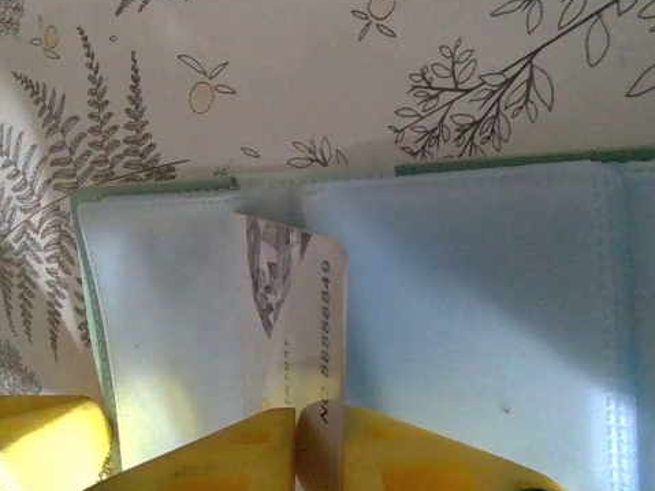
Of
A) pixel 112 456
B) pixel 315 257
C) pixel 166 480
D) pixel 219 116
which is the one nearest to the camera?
pixel 166 480

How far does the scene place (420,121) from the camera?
0.100 m

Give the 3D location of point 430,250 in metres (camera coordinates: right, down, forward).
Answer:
(0.018, 0.001, 0.095)

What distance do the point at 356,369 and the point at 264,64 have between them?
6.9 cm

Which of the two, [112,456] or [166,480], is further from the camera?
[112,456]

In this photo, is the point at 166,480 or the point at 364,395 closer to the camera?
the point at 166,480

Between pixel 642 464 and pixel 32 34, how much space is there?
7.92 inches

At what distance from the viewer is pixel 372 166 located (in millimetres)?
107

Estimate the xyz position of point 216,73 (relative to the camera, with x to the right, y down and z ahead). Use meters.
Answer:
(-0.027, -0.042, 0.128)

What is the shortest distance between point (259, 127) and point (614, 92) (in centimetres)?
7.2

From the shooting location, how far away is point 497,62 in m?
0.091

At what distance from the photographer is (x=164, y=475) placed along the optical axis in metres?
0.068

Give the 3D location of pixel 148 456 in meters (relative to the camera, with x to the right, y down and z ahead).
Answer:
(-0.051, 0.060, 0.152)

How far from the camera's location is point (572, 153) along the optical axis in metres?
0.086

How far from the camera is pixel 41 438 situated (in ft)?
0.451

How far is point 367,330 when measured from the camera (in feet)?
0.335

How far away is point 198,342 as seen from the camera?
0.130 metres

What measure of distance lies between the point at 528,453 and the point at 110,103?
13.8 cm

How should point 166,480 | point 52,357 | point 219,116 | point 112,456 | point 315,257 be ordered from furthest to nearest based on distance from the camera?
1. point 52,357
2. point 112,456
3. point 219,116
4. point 315,257
5. point 166,480

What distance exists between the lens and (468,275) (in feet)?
0.301

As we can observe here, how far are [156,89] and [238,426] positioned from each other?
9.6 centimetres

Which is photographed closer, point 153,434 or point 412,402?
point 412,402

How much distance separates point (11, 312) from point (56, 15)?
0.111m
